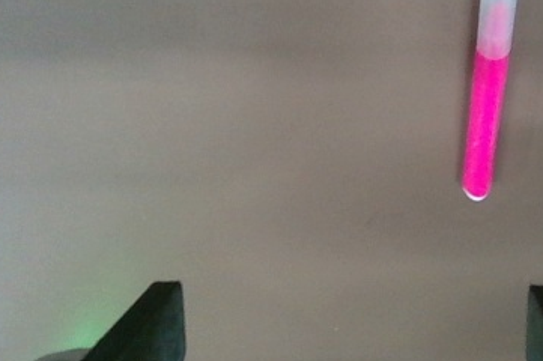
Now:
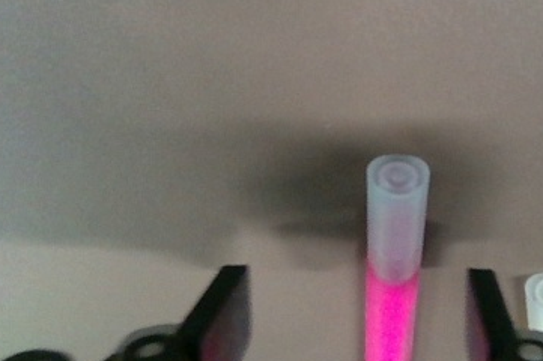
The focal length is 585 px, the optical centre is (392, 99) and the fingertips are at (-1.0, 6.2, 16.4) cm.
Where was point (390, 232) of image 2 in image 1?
[494, 17]
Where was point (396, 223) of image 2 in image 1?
[498, 10]
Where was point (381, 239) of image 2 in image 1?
[488, 24]
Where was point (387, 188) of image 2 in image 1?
out of view
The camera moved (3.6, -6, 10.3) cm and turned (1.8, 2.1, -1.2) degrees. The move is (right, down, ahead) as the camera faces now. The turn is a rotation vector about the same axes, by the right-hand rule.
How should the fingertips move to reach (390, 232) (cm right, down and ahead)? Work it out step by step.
Same point in image 1: (494, 17)
Lens distortion: small
With the camera's turn undone = (494, 17) rotated by (-1.8, -2.1, 1.2) degrees = (473, 38)
Shift in y = 38 - 232 = -194 px
Pixels from centre = 38 - 99 = -61 px
Depth = (focal length * move down - pixels from centre * move ahead) / shift = (585 * (-6) - (-61) * 10.3) / (-194) = (-3510 - (-628.3)) / (-194) = -2881.7 / (-194) = 14.9 cm
Right of the camera = (x - centre x) * depth / focal length = (390 - 392) * 14.9 / 585 = -0.1 cm
Down from the camera = (y - centre y) * depth / focal length = (232 - 99) * 14.9 / 585 = 3.4 cm
Offset = (right, down, depth) - fingertips = (-0.1, 3.4, 14.9) - (-1.0, 6.2, 16.4) = (0.9, -2.8, -1.5) cm
If I closed now, would that point be between the fingertips? no
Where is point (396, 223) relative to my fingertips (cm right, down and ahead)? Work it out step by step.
Same point in image 1: (498, 10)
Lens distortion: small
With the camera's turn undone = (498, 10) rotated by (-1.8, -2.1, 1.2) degrees = (477, 31)
Shift in y = 31 - 223 = -192 px
Pixels from centre = 31 - 99 = -68 px
Depth = (focal length * move down - pixels from centre * move ahead) / shift = (585 * (-6) - (-68) * 10.3) / (-192) = (-3510 - (-700.4)) / (-192) = -2809.6 / (-192) = 14.6 cm
Right of the camera = (x - centre x) * depth / focal length = (396 - 392) * 14.6 / 585 = 0.1 cm
Down from the camera = (y - centre y) * depth / focal length = (223 - 99) * 14.6 / 585 = 3.1 cm
Offset = (right, down, depth) - fingertips = (0.1, 3.1, 14.6) - (-1.0, 6.2, 16.4) = (1.1, -3.1, -1.8) cm
If I closed now, would that point be between the fingertips? no
